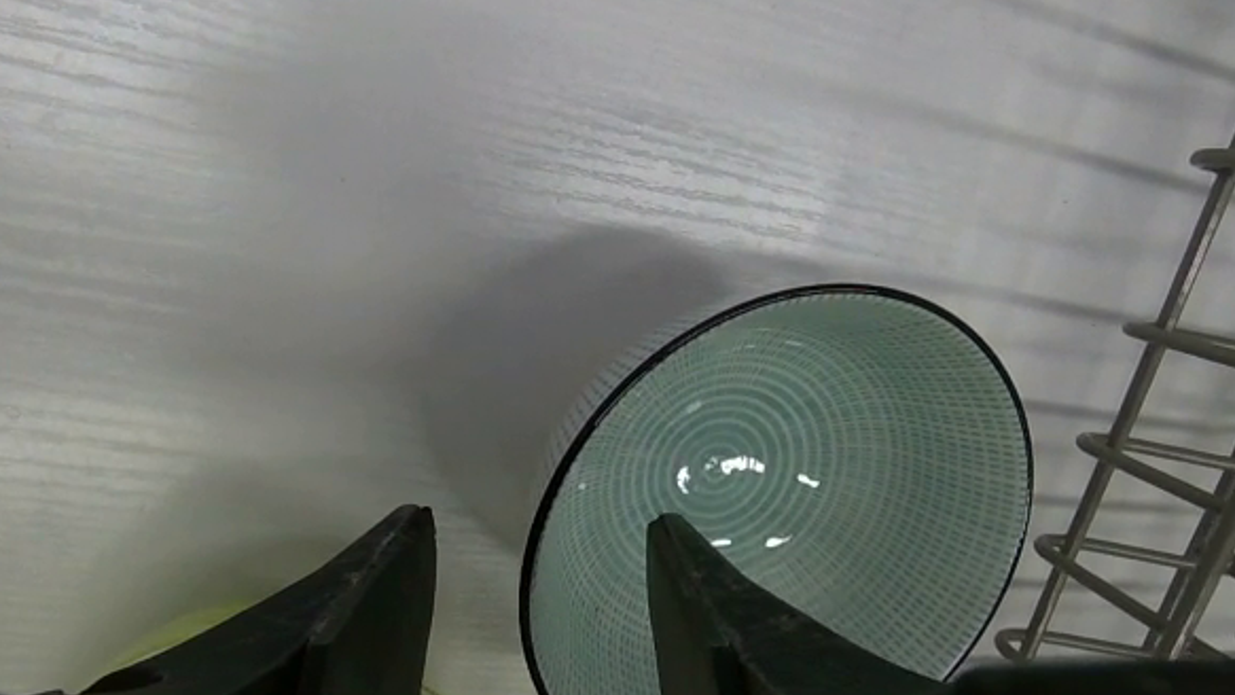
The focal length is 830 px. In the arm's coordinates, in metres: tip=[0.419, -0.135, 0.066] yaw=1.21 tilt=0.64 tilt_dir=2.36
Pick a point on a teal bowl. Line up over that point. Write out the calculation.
Teal bowl: at (831, 431)
Where the gripper would land: (543, 523)
Gap right in the picture: about 0.076 m
Gap up in the picture: about 0.003 m
Picture right, in the arm's axes = (cos(yaw), sin(yaw)) = (cos(1.21), sin(1.21)) = (0.353, 0.936)
Picture up, in the arm's axes = (-sin(yaw), cos(yaw)) = (-0.936, 0.353)
Move = gap right * picture right + gap up * picture up = 0.076 * (0.353, 0.936) + 0.003 * (-0.936, 0.353) = (0.024, 0.072) m
Goal = tip + move = (0.419, -0.135) + (0.024, 0.072) = (0.443, -0.063) m
Length of the move = sqrt(0.024^2 + 0.072^2) = 0.076 m
Lined up already (within 0.02 m)? 0.076 >= 0.02, so no
